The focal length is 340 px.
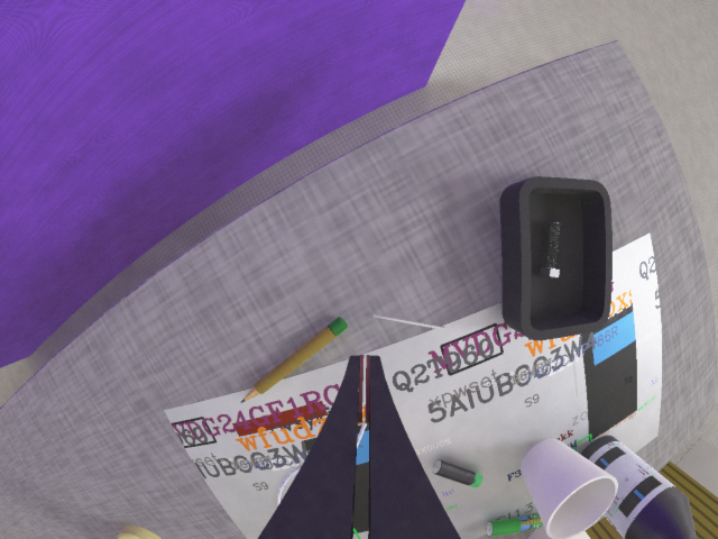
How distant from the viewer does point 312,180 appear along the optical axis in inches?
9.69

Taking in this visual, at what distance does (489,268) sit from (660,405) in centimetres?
31.0

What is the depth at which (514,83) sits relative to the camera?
0.786 feet

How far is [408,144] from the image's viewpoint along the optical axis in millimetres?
244

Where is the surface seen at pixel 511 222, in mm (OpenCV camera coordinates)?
(112, -34, 230)

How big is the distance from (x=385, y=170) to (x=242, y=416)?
23.5 cm

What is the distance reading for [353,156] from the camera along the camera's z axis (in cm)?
24.5

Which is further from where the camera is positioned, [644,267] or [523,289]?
[644,267]

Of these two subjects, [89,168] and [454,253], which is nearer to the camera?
[454,253]

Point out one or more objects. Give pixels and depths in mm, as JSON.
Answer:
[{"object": "bottle", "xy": [641, 495], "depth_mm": 173}, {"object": "pen", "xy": [297, 357], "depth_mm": 246}, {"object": "battery", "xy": [457, 474], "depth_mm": 254}, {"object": "tray", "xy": [576, 257], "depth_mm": 249}, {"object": "cup", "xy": [562, 478], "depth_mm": 204}, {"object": "bolt", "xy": [551, 252], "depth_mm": 239}]

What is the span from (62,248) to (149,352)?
1.538ft

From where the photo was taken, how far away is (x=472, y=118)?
0.243 m

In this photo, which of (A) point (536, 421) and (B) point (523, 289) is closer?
(B) point (523, 289)

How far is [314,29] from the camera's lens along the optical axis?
37.6cm

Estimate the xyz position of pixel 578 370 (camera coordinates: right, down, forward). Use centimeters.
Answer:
(20.6, 9.4, 26.1)

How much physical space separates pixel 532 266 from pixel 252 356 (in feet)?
0.780

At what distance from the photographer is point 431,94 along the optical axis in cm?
82.7

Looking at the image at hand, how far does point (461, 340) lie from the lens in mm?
257
